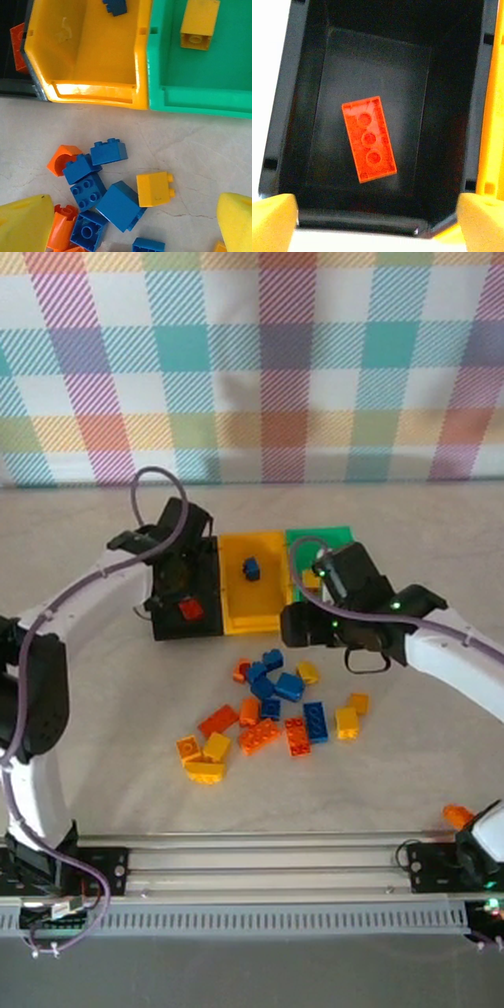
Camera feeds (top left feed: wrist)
In the tool frame, the yellow bin located at (97,47) is offset from the fingertips by 0.046 metres to the left, 0.047 metres up and 0.217 metres forward.
